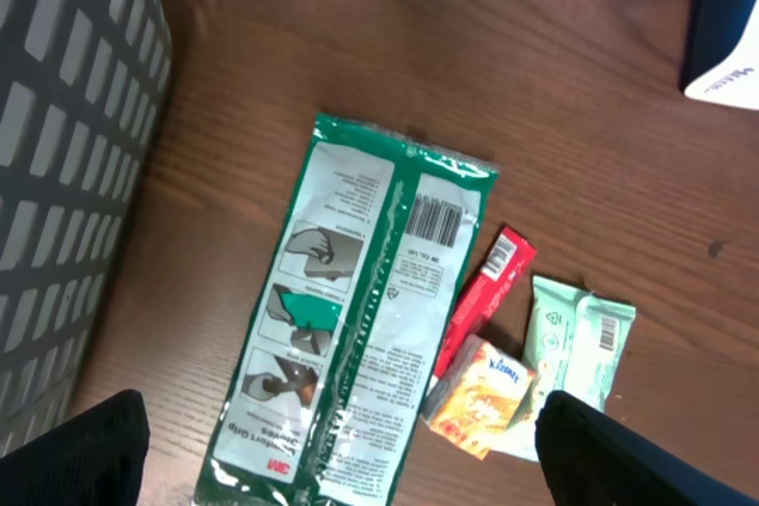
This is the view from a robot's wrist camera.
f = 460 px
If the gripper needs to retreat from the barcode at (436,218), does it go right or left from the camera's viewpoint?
left
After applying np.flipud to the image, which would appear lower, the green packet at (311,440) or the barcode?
the barcode
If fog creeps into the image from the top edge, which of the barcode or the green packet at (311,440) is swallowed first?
the barcode
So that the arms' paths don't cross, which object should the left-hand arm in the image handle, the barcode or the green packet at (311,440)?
the green packet
